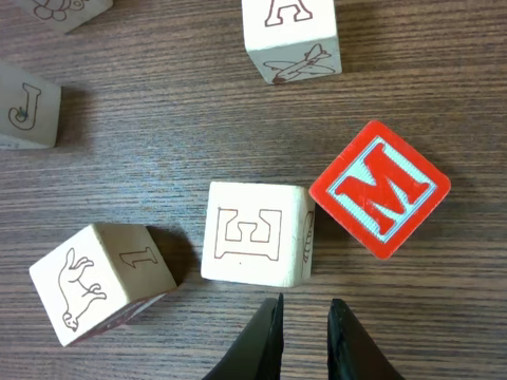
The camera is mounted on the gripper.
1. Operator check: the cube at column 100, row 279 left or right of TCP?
left
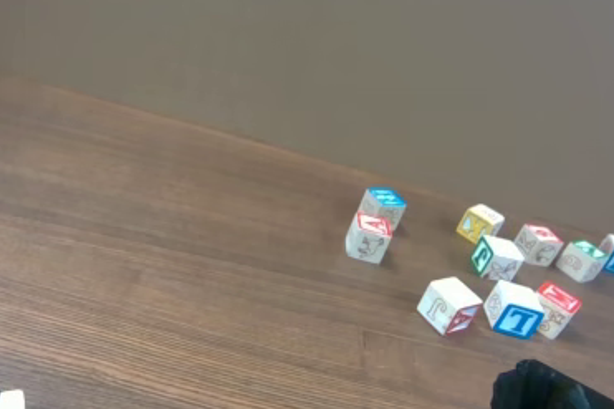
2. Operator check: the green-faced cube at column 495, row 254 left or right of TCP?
right
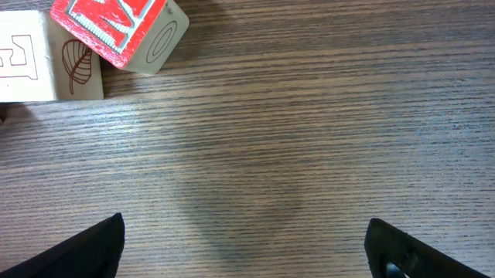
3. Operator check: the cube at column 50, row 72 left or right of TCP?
left
